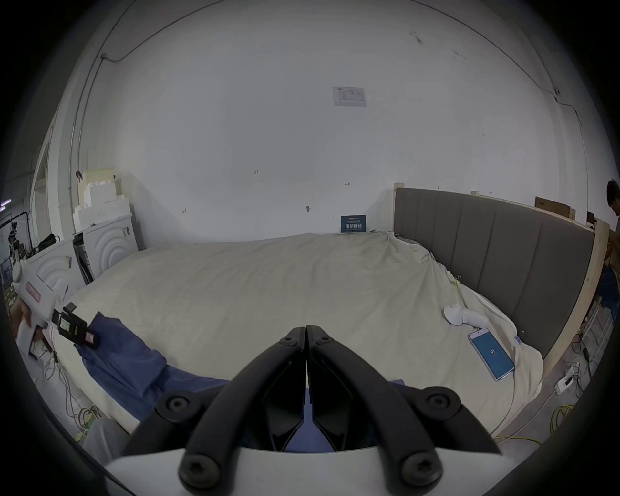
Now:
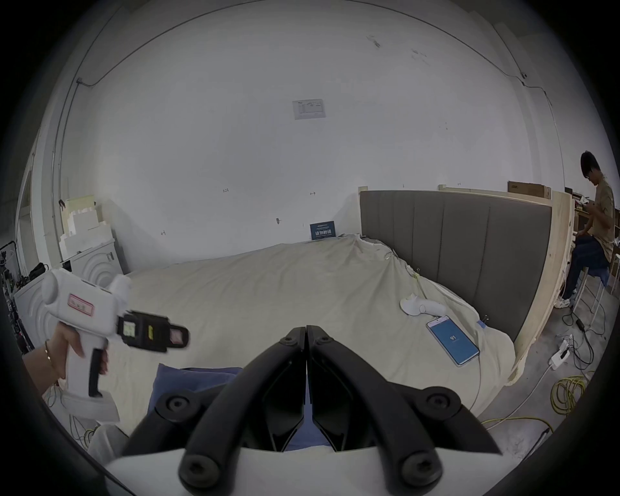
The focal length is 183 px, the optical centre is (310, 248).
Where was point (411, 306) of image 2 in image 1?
[455, 315]
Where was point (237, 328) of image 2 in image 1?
[266, 323]
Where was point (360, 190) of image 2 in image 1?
[396, 186]
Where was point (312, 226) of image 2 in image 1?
[343, 218]
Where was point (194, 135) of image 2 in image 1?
[226, 113]
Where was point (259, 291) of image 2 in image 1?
[290, 283]
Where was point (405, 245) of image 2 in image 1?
[445, 250]
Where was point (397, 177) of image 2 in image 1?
[433, 178]
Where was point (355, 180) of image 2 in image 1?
[390, 176]
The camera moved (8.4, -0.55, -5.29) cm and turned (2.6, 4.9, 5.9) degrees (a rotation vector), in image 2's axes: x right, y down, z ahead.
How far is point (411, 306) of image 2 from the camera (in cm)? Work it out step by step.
Match in image 1: (455, 315)
Lens distortion: too large to triangulate
Depth ≈ 43.0 cm
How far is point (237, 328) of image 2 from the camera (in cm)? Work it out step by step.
Match in image 1: (266, 323)
Lens distortion: too large to triangulate
Depth ≈ 48.1 cm
